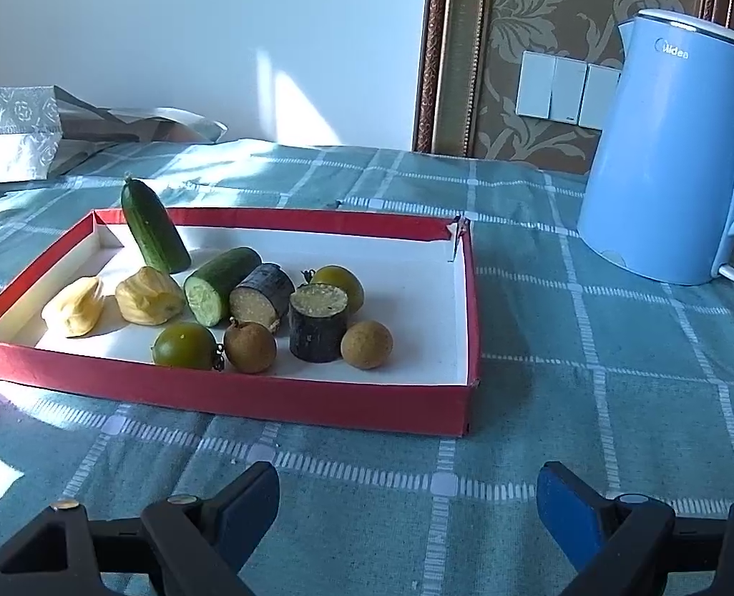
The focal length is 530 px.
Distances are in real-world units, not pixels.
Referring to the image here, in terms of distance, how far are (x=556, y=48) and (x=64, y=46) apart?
2.701 ft

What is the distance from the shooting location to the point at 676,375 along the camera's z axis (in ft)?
1.018

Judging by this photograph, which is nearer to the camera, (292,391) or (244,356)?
(292,391)

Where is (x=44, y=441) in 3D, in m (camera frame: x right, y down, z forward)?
(-0.180, 0.075, 0.250)

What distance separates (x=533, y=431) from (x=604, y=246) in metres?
0.246

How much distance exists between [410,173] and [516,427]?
15.22 inches

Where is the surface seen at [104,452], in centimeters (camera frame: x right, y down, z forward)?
(-13.9, 7.7, 24.8)

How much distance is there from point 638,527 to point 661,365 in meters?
0.290

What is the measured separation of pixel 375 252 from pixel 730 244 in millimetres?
316

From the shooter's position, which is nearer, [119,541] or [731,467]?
[119,541]

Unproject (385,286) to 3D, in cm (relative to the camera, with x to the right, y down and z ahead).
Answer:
(1.3, -0.8, 37.6)

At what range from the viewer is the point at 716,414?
0.910 ft

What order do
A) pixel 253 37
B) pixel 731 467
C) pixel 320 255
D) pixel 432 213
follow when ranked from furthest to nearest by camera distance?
pixel 253 37, pixel 432 213, pixel 320 255, pixel 731 467

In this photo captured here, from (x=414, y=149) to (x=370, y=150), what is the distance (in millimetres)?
80

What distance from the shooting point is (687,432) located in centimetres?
26.7

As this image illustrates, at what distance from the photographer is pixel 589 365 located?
0.318m

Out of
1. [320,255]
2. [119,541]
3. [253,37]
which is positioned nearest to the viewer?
[119,541]

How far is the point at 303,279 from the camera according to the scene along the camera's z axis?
382 millimetres

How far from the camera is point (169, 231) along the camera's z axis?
0.377m

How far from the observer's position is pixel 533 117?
67.0 cm

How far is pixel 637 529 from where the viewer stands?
0.073 m

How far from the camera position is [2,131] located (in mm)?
554

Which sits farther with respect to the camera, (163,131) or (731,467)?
(163,131)
